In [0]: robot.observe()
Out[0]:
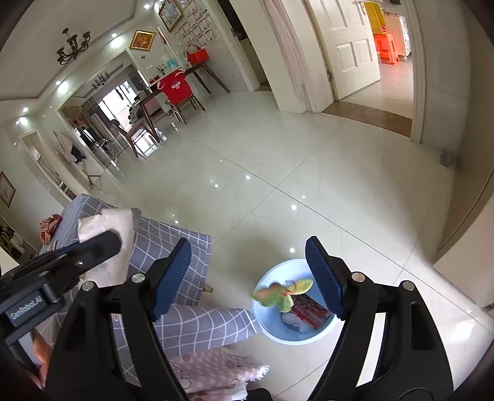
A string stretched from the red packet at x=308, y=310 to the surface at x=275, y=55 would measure 1.59 m.
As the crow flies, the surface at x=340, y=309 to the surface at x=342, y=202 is 0.87 m.
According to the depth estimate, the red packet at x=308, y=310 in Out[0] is 0.55 m from the camera.
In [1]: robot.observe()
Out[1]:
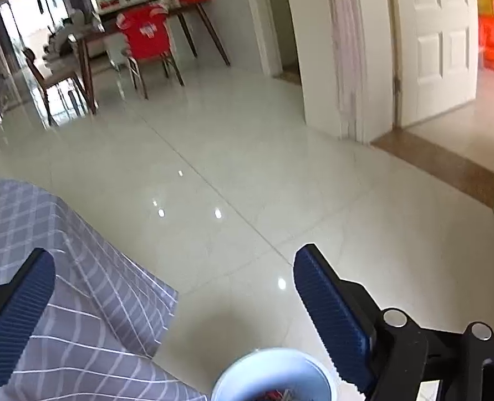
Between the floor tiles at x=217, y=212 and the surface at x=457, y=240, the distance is 1.01 m.
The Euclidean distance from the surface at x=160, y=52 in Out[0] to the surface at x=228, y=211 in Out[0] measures 4.28 m.
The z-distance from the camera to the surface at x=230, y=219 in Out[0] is 1.05 m.
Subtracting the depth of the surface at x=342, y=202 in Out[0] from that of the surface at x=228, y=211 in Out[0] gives 0.27 m.
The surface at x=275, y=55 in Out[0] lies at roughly 1.18 m from the camera.
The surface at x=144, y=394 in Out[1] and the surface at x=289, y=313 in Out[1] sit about 0.70 m from each other.
